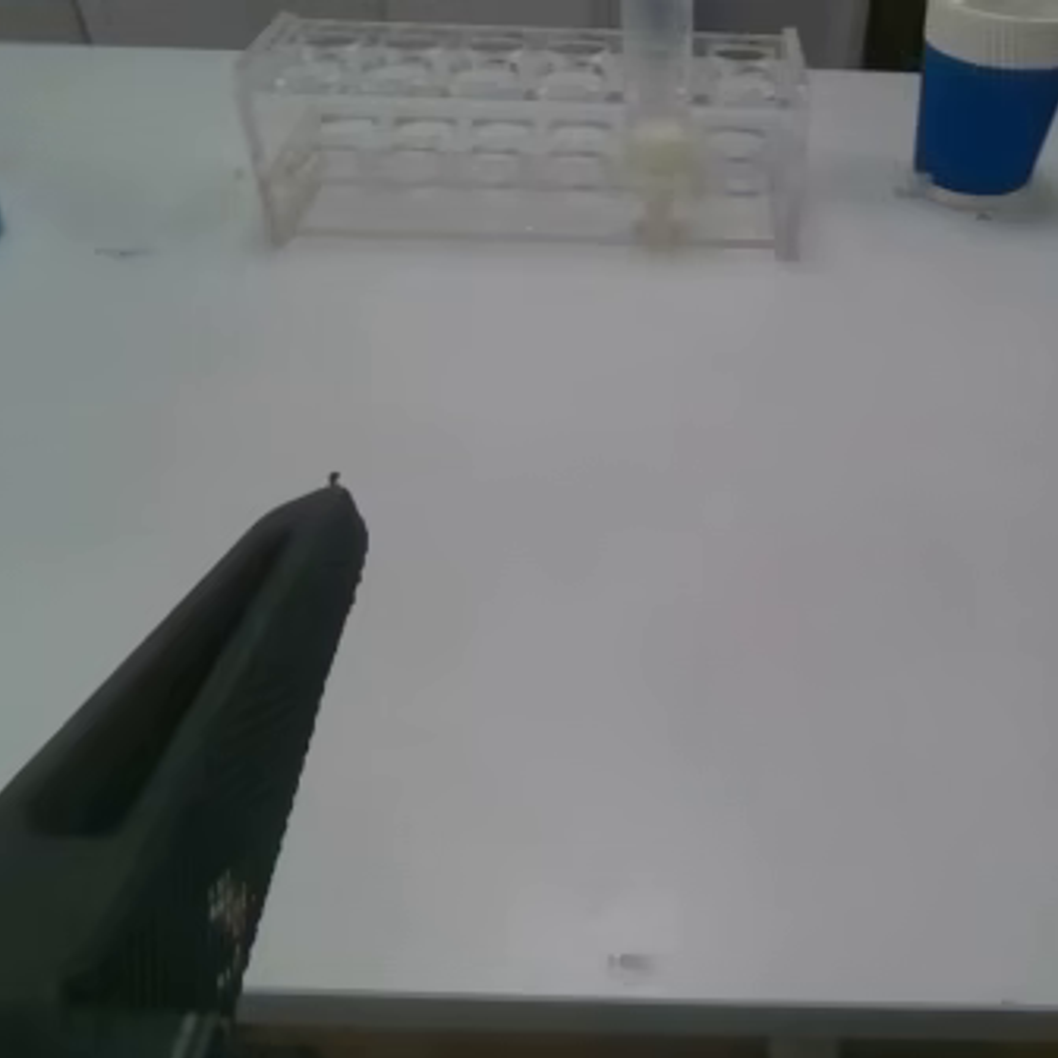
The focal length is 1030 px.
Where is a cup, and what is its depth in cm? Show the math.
Location: (1006, 45)
Endpoints: (920, 93), (1055, 105)
Apparent size = sqrt((1055 - 920)^2 + (105 - 93)^2) = 136 px
True size ≈ 6.1 cm
Distance = focal length * true size / apparent size = 1030 * 6.1 / 136 = 46.2 cm
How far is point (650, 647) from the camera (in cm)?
29.7
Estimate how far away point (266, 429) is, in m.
0.364
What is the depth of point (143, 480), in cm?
34.2
